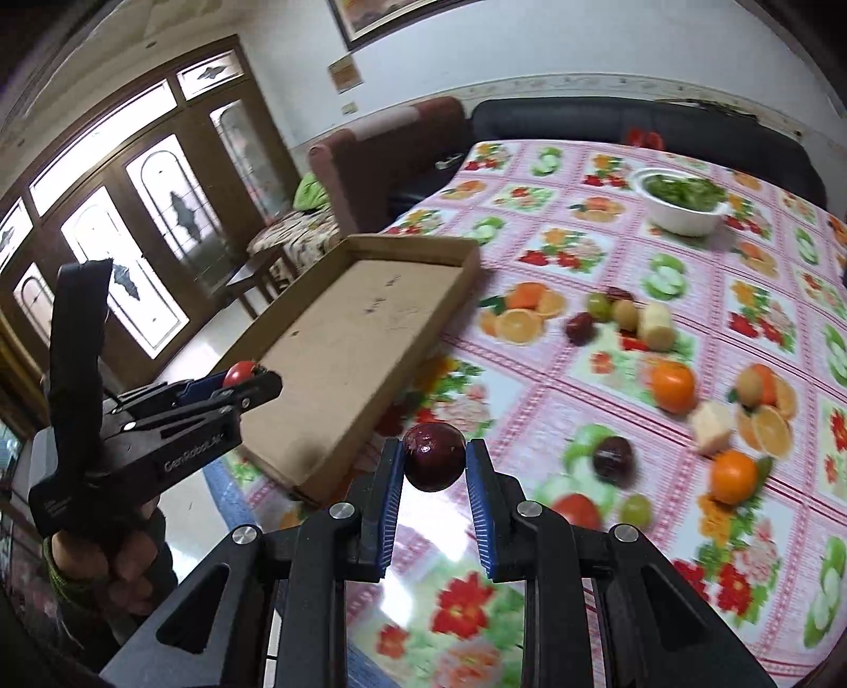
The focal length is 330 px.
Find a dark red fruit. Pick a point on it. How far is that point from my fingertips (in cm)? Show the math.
Where the fingertips would meet: pixel (434, 454), depth ≈ 12.9 cm
Dark red fruit: pixel (433, 447), depth ≈ 11.8 cm
Ahead = object depth - fingertip depth = 11.8 - 12.9 = -1.1 cm
Right of the fingertips ≈ -0.1 cm
Down from the fingertips ≈ -0.6 cm
Distance = √(ahead² + right² + down²) = √((-1.1)² + (-0.1)² + (-0.6)²) = 1.3 cm
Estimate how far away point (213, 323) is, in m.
2.521
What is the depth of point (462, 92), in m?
1.453
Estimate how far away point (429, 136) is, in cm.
142.1
